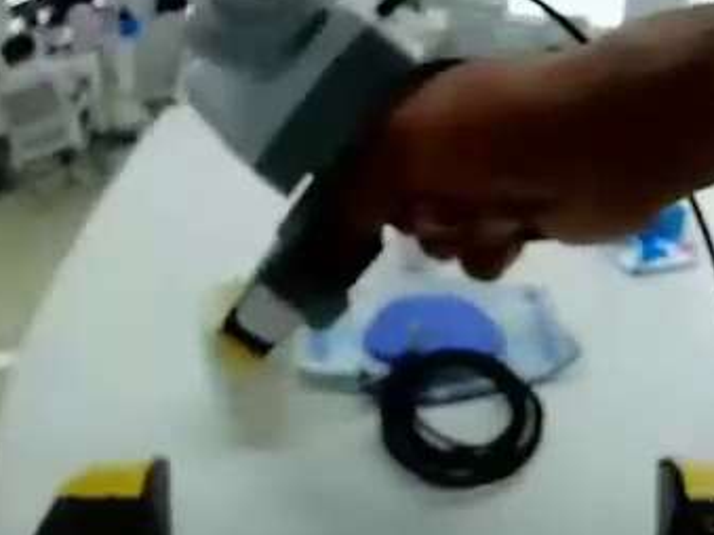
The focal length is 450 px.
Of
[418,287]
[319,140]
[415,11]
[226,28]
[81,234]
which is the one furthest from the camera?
[415,11]

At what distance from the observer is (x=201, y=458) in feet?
0.864

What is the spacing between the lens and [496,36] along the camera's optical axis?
2289mm

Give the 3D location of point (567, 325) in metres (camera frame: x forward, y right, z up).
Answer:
(0.355, 0.182, -0.050)

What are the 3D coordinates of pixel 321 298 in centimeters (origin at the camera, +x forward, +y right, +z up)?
(15.5, -1.3, -1.1)

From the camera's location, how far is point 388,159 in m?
0.124

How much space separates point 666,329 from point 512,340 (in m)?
0.165

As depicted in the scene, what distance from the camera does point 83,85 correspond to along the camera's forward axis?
110.36 inches

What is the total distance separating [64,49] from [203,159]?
10.834ft

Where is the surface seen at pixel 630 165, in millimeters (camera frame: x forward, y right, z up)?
(98, 70, 27)

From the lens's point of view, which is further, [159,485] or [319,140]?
[319,140]

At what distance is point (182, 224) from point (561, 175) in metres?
0.492

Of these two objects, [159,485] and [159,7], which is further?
[159,7]

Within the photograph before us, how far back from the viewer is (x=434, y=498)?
0.779ft

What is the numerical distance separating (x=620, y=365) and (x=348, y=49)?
32.4 cm

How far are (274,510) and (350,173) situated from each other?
204 millimetres

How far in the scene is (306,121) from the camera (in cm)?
12.9

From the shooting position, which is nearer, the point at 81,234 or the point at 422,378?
the point at 422,378

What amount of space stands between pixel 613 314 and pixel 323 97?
0.356 meters

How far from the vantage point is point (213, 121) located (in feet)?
0.461

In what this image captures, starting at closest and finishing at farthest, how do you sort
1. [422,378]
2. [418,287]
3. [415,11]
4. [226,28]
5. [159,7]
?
[226,28] < [422,378] < [418,287] < [159,7] < [415,11]

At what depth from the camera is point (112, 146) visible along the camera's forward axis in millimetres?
2935

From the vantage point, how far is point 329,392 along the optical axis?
0.309 m
